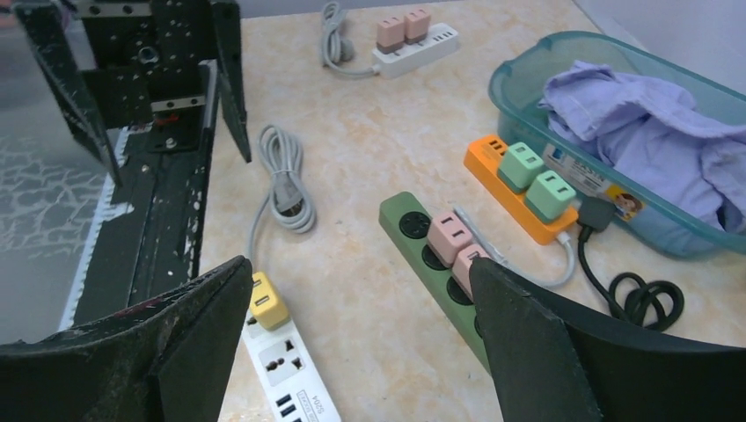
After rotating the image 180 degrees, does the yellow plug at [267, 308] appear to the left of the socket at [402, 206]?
No

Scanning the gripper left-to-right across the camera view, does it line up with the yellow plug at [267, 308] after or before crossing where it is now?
Before

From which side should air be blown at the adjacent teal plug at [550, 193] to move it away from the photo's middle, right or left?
Left

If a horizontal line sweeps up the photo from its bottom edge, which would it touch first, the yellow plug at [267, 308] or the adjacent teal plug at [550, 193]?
The yellow plug

